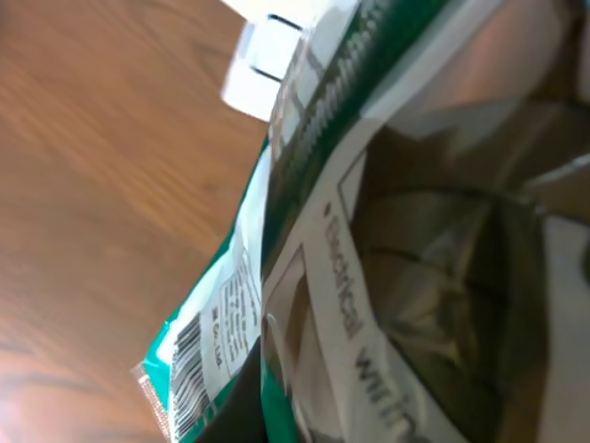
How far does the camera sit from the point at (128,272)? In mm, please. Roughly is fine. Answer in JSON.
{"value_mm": 456}
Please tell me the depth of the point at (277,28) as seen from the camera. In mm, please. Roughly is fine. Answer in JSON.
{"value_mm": 528}
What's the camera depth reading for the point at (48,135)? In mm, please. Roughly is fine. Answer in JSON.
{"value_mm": 467}
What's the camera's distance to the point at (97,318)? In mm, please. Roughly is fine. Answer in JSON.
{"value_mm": 432}
